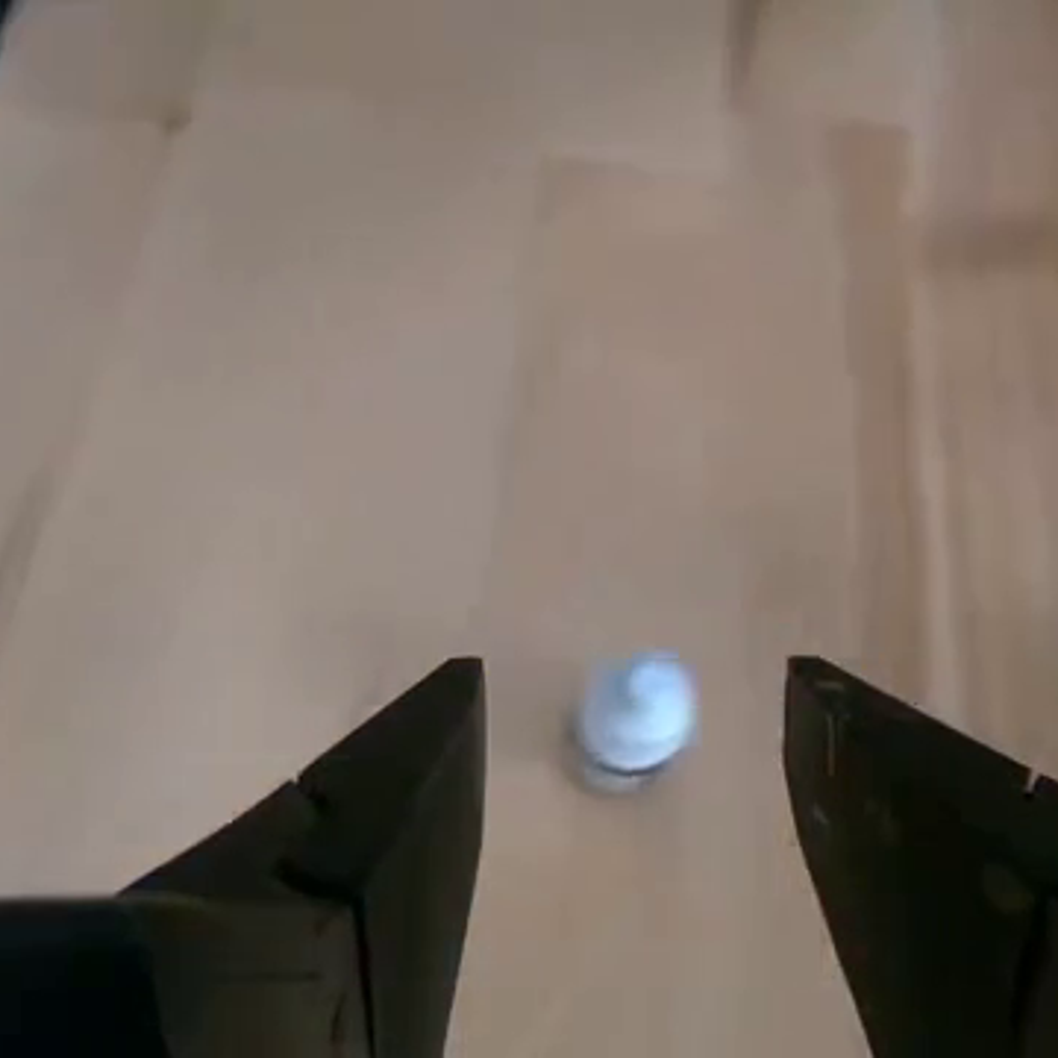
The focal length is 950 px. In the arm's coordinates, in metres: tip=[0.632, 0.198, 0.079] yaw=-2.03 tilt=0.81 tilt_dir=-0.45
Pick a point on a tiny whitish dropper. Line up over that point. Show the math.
Tiny whitish dropper: pixel (633, 715)
Going straight down, the gripper lands at: (624, 763)
Error right in the picture ~ 0.001 m
Error up in the picture ~ 0.004 m
Picture right, in the arm's axes = (cos(yaw), sin(yaw)) = (cos(-2.03), sin(-2.03)) = (-0.443, -0.896)
Picture up, in the arm's axes = (-sin(yaw), cos(yaw)) = (0.896, -0.443)
Move = error right * picture right + error up * picture up = 0.001 * (-0.443, -0.896) + 0.004 * (0.896, -0.443) = (0.003, -0.003) m
Target = tip + move = (0.632, 0.198) + (0.003, -0.003) = (0.635, 0.195) m
Length of the move = sqrt(0.003**2 + (-0.003)**2) = 0.004 m
Lined up to begin with (within 0.02 m)? 0.004 < 0.02, so yes
